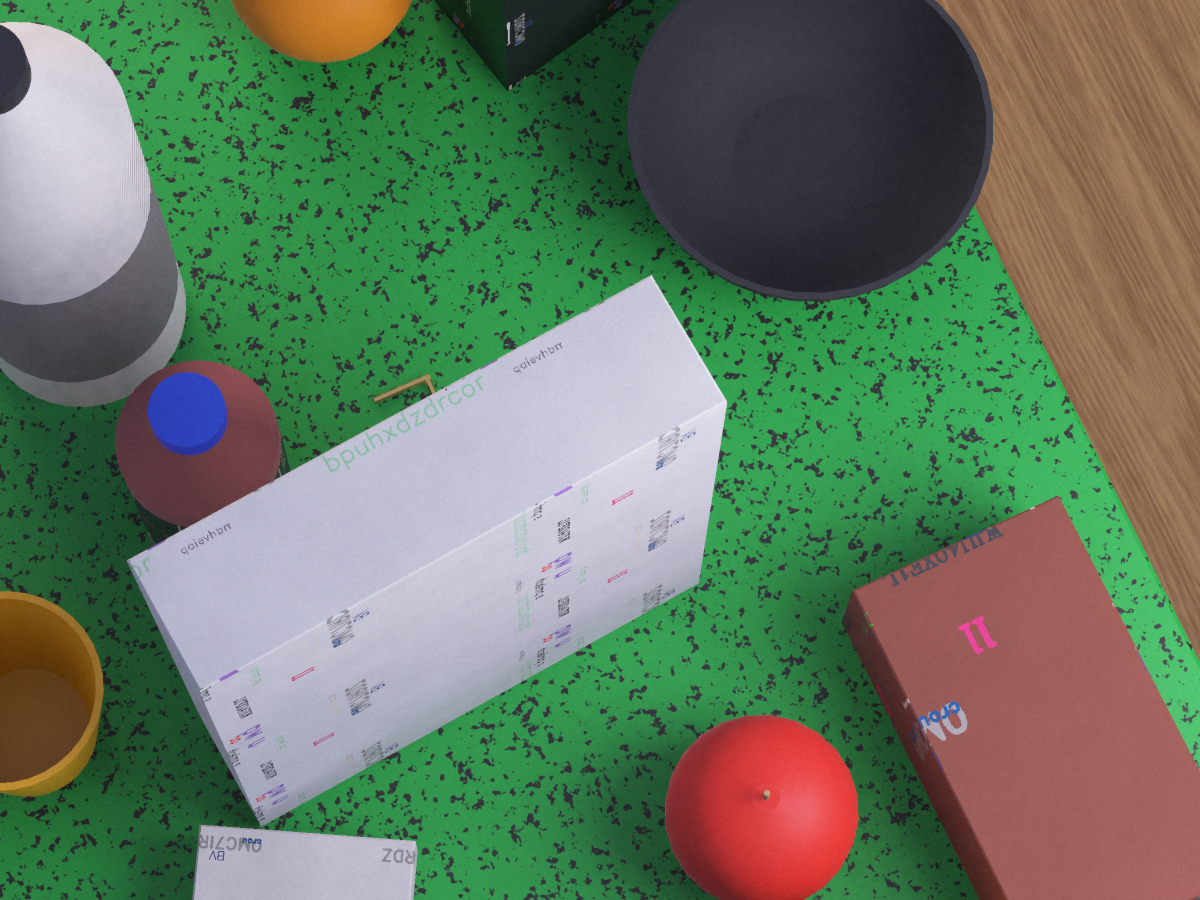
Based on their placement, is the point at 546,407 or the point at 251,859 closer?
the point at 546,407

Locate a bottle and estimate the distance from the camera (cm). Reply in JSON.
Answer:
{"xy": [196, 444], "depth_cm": 155.9}

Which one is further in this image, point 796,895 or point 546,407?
point 796,895

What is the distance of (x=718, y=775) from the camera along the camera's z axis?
5.300ft

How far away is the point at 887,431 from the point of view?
1.722 metres

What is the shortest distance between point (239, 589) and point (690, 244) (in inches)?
14.60

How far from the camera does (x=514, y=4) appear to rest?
5.451 ft

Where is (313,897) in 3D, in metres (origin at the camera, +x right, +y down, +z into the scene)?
(-0.116, 0.182, 1.642)

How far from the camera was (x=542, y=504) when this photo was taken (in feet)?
4.618

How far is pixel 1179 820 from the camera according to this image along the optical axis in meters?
1.617

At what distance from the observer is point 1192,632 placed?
2.442m

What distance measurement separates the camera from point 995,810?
5.306 ft

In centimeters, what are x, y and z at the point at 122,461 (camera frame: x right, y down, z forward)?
(-18.9, 0.5, 160.2)

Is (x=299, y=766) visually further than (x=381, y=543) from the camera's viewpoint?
Yes

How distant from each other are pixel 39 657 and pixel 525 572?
0.274m

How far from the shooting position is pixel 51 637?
5.389ft

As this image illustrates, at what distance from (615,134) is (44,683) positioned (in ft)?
1.119

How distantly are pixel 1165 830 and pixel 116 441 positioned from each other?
1.465 ft
